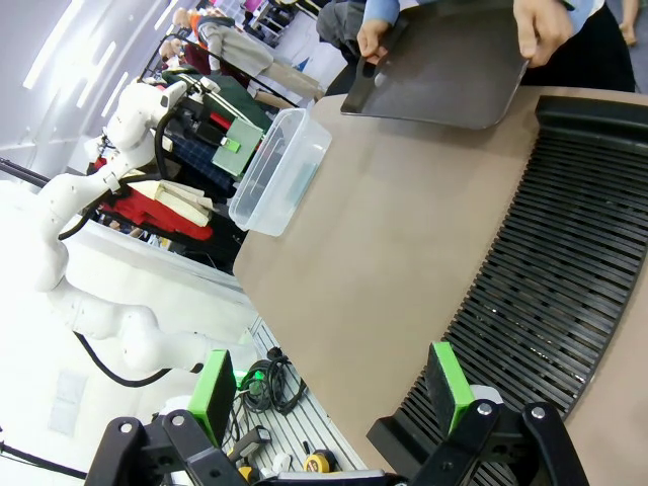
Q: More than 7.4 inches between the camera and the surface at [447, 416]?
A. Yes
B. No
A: B
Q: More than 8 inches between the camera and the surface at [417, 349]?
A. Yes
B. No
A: A
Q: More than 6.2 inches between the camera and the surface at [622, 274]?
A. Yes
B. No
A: A
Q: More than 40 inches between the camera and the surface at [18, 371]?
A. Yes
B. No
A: A
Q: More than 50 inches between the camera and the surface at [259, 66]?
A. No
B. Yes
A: B
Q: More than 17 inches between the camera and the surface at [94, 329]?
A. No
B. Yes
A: B
